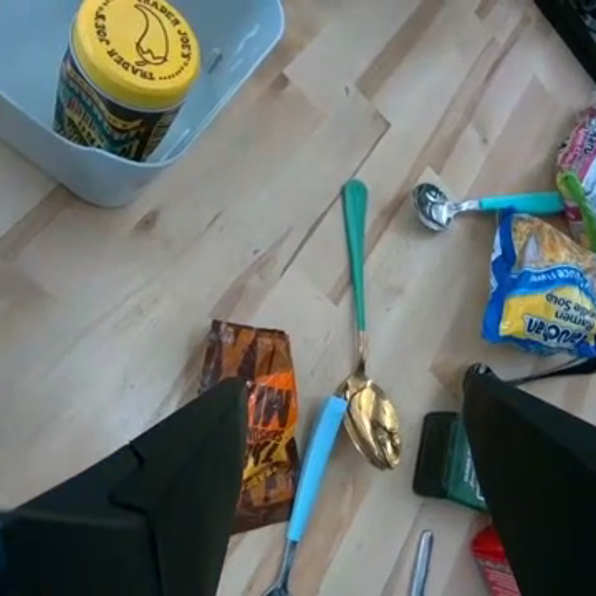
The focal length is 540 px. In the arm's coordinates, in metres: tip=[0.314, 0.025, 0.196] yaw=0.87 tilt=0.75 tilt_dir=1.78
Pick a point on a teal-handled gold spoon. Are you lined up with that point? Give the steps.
Teal-handled gold spoon: at (370, 422)
Spot straight below the gripper: (137, 413)
Offset right in the image ≈ 0.138 m
Offset up in the image ≈ -0.005 m
Image right, in the arm's axes = (cos(yaw), sin(yaw)) = (cos(0.87), sin(0.87)) = (0.645, 0.764)
Image up, in the arm's axes = (-sin(yaw), cos(yaw)) = (-0.764, 0.645)
Move = offset right * image right + offset up * image up = 0.138 * (0.645, 0.764) + (-0.005) * (-0.764, 0.645) = (0.093, 0.102) m
Goal = tip + move = (0.314, 0.025) + (0.093, 0.102) = (0.407, 0.127) m
Distance to move = sqrt(0.093^2 + 0.102^2) = 0.138 m
Lined up (within 0.02 m)? 0.138 >= 0.02, so no
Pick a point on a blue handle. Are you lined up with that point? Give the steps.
Blue handle: at (326, 431)
Spot straight below the gripper: (137, 413)
Offset right in the image ≈ 0.111 m
Offset up in the image ≈ -0.010 m
Image right, in the arm's axes = (cos(yaw), sin(yaw)) = (cos(0.87), sin(0.87)) = (0.645, 0.764)
Image up, in the arm's axes = (-sin(yaw), cos(yaw)) = (-0.764, 0.645)
Move = offset right * image right + offset up * image up = 0.111 * (0.645, 0.764) + (-0.010) * (-0.764, 0.645) = (0.079, 0.078) m
Goal = tip + move = (0.314, 0.025) + (0.079, 0.078) = (0.393, 0.103) m
Distance to move = sqrt(0.079^2 + 0.078^2) = 0.111 m
Lined up (within 0.02 m)? 0.111 >= 0.02, so no
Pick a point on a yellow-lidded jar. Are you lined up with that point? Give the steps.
Yellow-lidded jar: at (131, 58)
Spot straight below the gripper: (137, 413)
Offset right in the image ≈ -0.034 m
Offset up in the image ≈ 0.132 m
Image right, in the arm's axes = (cos(yaw), sin(yaw)) = (cos(0.87), sin(0.87)) = (0.645, 0.764)
Image up, in the arm's axes = (-sin(yaw), cos(yaw)) = (-0.764, 0.645)
Move = offset right * image right + offset up * image up = -0.034 * (0.645, 0.764) + 0.132 * (-0.764, 0.645) = (-0.123, 0.059) m
Goal = tip + move = (0.314, 0.025) + (-0.123, 0.059) = (0.191, 0.084) m
Distance to move = sqrt((-0.123)^2 + 0.059^2) = 0.136 m
Lined up (within 0.02 m)? 0.136 >= 0.02, so no
